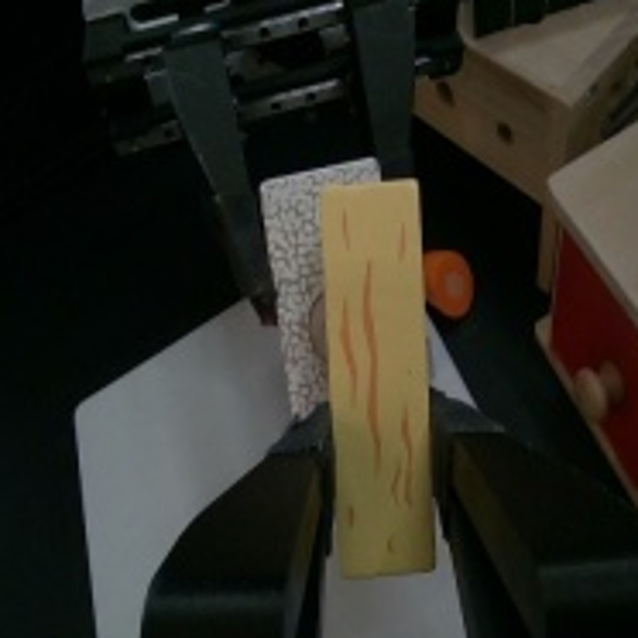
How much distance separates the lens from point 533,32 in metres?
0.329

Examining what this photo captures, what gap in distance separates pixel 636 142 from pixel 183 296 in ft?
1.121

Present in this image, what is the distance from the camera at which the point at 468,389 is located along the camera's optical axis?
0.349m

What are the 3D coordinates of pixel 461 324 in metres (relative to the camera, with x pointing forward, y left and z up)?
(0.375, -0.100, -0.003)

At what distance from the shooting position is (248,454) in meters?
0.370

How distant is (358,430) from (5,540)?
36.3 cm

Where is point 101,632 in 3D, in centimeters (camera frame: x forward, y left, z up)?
(33.4, 13.6, -14.7)

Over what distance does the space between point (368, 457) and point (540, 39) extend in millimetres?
274

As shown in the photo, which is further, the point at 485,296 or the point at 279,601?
the point at 485,296

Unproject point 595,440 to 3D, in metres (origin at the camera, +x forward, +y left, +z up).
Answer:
(0.315, -0.168, -0.055)

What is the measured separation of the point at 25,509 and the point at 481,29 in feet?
1.313

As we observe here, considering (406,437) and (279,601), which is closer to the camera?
(279,601)

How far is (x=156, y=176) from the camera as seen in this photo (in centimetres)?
56.5

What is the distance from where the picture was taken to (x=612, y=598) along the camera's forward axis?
0.068 meters

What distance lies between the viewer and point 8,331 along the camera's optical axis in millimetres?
505

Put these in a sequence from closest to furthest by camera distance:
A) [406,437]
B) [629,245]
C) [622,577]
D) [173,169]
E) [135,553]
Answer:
[622,577] → [406,437] → [629,245] → [135,553] → [173,169]

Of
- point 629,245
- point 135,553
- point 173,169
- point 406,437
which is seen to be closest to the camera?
point 406,437

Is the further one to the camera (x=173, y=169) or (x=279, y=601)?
(x=173, y=169)

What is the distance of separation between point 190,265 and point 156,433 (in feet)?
0.418

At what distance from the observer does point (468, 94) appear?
360 mm

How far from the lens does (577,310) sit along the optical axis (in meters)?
0.299

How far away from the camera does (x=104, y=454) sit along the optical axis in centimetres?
40.2

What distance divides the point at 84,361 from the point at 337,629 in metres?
0.279
